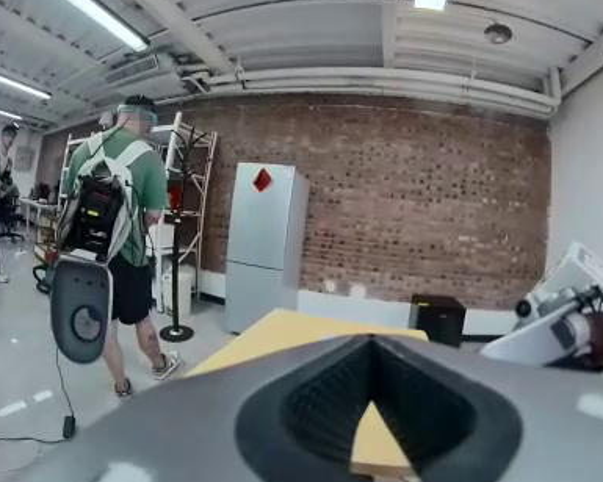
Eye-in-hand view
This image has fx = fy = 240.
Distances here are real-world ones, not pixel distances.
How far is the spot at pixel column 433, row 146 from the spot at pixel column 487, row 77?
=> about 1.13 metres
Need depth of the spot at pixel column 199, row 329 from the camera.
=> about 2.22 metres
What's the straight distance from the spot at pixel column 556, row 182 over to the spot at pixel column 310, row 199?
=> about 2.72 metres
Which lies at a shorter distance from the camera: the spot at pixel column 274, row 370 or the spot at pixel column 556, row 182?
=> the spot at pixel column 274, row 370
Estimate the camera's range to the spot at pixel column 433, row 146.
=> about 2.04 metres
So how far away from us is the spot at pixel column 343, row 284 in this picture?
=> about 2.40 metres
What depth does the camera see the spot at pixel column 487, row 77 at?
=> about 1.71 metres
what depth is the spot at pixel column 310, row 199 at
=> about 2.48 metres
